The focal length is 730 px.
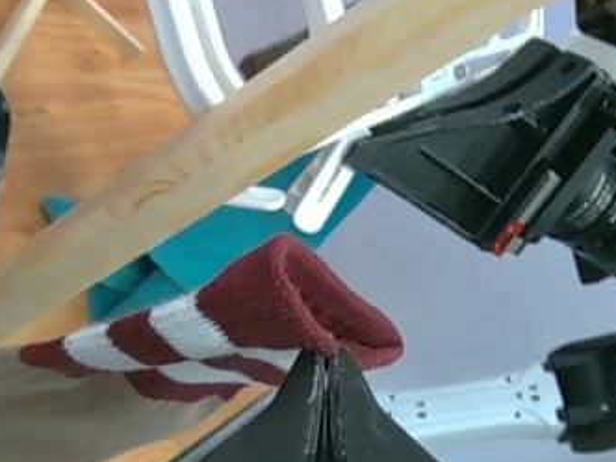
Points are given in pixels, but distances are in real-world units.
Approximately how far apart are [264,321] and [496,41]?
0.947 feet

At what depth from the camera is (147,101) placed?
890 millimetres

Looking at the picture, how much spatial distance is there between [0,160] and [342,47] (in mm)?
490

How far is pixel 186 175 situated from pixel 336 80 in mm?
57

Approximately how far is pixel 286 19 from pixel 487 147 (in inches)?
26.34

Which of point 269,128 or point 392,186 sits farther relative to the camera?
point 392,186

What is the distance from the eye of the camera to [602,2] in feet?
1.140

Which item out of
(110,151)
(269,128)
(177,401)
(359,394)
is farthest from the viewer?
(110,151)

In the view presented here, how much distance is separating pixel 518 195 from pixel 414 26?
17.1 cm

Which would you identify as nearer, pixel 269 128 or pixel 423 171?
pixel 269 128

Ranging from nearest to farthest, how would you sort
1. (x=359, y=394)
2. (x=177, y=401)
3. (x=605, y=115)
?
(x=359, y=394) → (x=177, y=401) → (x=605, y=115)

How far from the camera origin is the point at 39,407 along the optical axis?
18.7 centimetres

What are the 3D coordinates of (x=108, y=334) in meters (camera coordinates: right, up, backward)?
(-0.041, -0.021, -0.148)

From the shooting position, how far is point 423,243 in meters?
0.930

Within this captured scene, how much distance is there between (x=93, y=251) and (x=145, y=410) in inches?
3.17

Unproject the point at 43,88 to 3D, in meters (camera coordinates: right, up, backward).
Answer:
(-0.272, 0.147, -0.756)

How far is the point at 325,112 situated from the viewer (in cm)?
21.0

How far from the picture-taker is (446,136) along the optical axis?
1.091 ft

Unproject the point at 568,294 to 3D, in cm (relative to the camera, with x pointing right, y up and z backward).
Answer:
(31.4, -7.6, -85.8)

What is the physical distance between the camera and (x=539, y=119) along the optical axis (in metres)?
0.336

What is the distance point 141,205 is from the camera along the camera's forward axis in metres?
0.234

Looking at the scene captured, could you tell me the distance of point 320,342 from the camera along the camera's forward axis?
132 mm

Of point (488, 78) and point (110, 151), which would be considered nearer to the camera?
point (488, 78)
